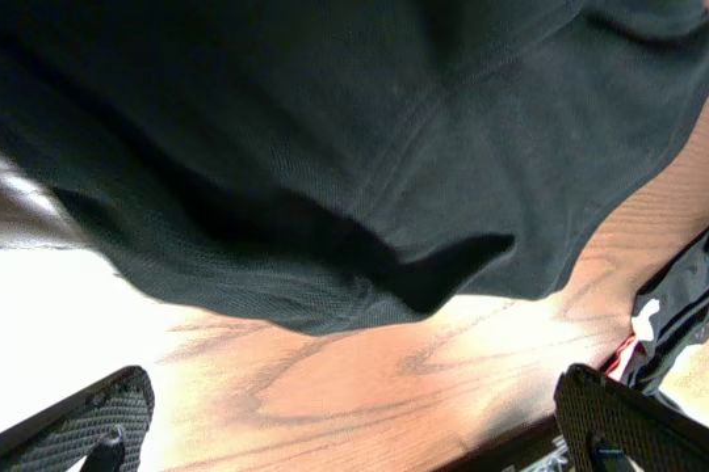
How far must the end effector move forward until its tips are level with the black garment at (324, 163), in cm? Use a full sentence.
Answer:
Counting only the direction the gripper points, the black garment at (324, 163) is ahead of the jaw tips by 5 centimeters.
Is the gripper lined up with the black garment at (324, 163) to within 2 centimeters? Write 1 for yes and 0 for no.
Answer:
0
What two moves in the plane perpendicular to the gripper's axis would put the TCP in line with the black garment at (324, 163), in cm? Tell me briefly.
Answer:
The gripper should go 1 centimeter left and 4 centimeters up.
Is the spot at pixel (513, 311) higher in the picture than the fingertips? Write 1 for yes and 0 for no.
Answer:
1.
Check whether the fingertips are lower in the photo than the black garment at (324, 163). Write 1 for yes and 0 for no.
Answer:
1.
